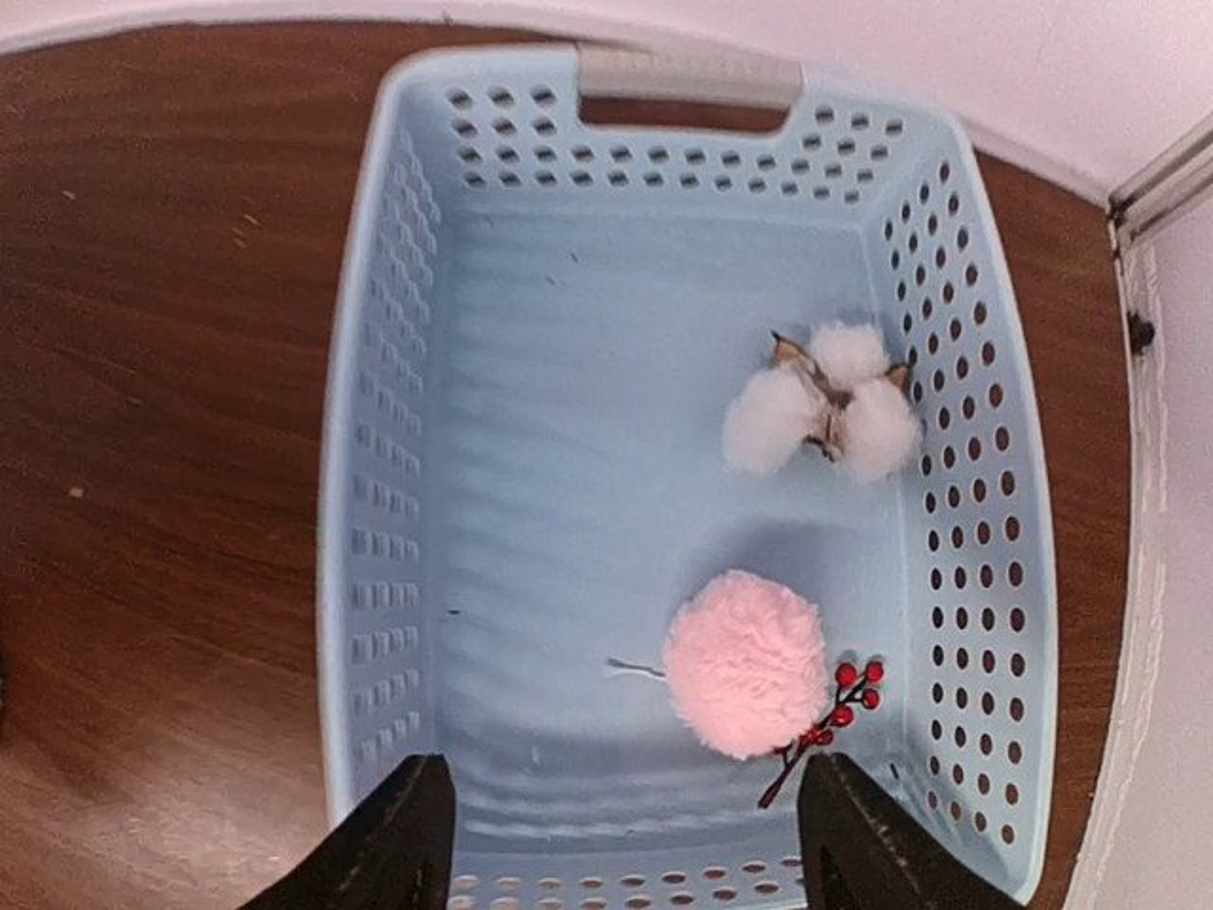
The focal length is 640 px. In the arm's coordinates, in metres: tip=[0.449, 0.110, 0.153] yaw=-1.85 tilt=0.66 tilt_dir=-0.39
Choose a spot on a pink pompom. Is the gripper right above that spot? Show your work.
Pink pompom: at (743, 660)
Where the gripper would land: (596, 690)
Error right in the picture ≈ 0.045 m
Error up in the picture ≈ 0.012 m
Picture right, in the arm's axes = (cos(yaw), sin(yaw)) = (cos(-1.85), sin(-1.85)) = (-0.276, -0.961)
Picture up, in the arm's axes = (-sin(yaw), cos(yaw)) = (0.961, -0.276)
Move = error right × picture right + error up × picture up = 0.045 × (-0.276, -0.961) + 0.012 × (0.961, -0.276) = (-0.001, -0.047) m
New position = tip + move = (0.449, 0.110) + (-0.001, -0.047) = (0.448, 0.063) m
Distance to move = √((-0.001)² + (-0.047)²) = 0.047 m
Lined up (within 0.02 m)? 0.047 ≥ 0.02, so no
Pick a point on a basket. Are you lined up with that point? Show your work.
Basket: at (389, 476)
Where the gripper would land: (596, 690)
Error right in the picture ≈ -0.065 m
Error up in the picture ≈ 0.071 m
Picture right, in the arm's axes = (cos(yaw), sin(yaw)) = (cos(-1.85), sin(-1.85)) = (-0.276, -0.961)
Picture up, in the arm's axes = (-sin(yaw), cos(yaw)) = (0.961, -0.276)
Move = error right × picture right + error up × picture up = -0.065 × (-0.276, -0.961) + 0.071 × (0.961, -0.276) = (0.086, 0.043) m
New position = tip + move = (0.449, 0.110) + (0.086, 0.043) = (0.535, 0.153) m
Distance to move = √(0.086² + 0.043²) = 0.096 m
Lined up (within 0.02 m)? 0.096 ≥ 0.02, so no
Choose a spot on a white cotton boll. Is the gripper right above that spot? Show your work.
White cotton boll: at (825, 402)
Where the gripper would land: (596, 690)
Error right in the picture ≈ 0.083 m
Error up in the picture ≈ 0.100 m
Picture right, in the arm's axes = (cos(yaw), sin(yaw)) = (cos(-1.85), sin(-1.85)) = (-0.276, -0.961)
Picture up, in the arm's axes = (-sin(yaw), cos(yaw)) = (0.961, -0.276)
Move = error right × picture right + error up × picture up = 0.083 × (-0.276, -0.961) + 0.100 × (0.961, -0.276) = (0.073, -0.107) m
New position = tip + move = (0.449, 0.110) + (0.073, -0.107) = (0.522, 0.003) m
Distance to move = √(0.073² + (-0.107)²) = 0.130 m
Lined up (within 0.02 m)? 0.130 ≥ 0.02, so no
